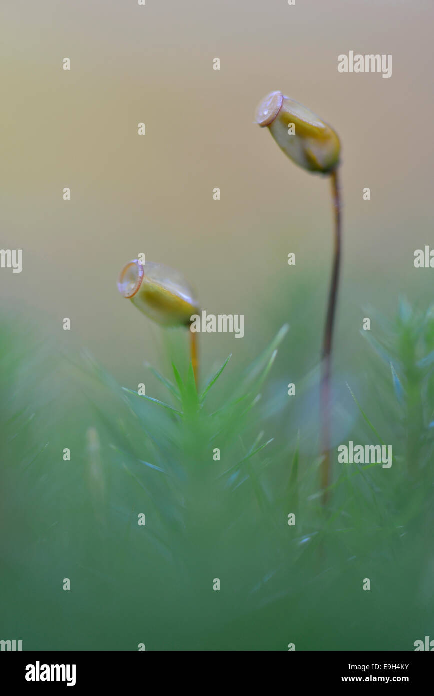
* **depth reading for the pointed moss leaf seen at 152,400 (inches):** 1.2
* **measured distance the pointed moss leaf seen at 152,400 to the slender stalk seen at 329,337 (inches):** 0.5
